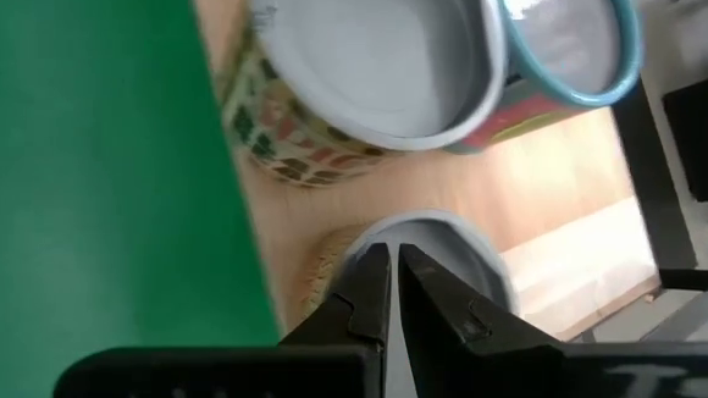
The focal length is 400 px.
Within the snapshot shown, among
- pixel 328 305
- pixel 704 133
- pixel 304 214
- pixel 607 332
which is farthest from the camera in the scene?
pixel 704 133

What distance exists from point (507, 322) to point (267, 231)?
3.37 inches

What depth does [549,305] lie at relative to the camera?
0.581 feet

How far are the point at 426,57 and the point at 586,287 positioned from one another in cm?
15.4

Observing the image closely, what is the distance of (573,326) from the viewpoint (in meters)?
0.181

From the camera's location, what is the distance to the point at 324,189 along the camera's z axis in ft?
0.457

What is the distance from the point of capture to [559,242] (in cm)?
18.4

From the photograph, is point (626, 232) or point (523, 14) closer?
point (523, 14)

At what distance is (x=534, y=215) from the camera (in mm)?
180

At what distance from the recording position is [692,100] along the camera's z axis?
5.752 ft

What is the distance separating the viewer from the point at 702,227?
5.842ft

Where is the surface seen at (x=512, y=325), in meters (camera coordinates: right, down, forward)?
(0.025, 0.020, 0.063)

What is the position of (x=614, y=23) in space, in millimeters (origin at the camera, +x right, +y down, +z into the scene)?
(89, -60, 132)

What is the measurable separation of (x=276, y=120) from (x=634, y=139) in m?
2.056

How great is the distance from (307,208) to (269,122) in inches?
1.74

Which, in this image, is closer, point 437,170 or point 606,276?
point 437,170

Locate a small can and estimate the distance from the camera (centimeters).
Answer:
(446, 252), 12.1 centimeters

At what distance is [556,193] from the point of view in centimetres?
18.8
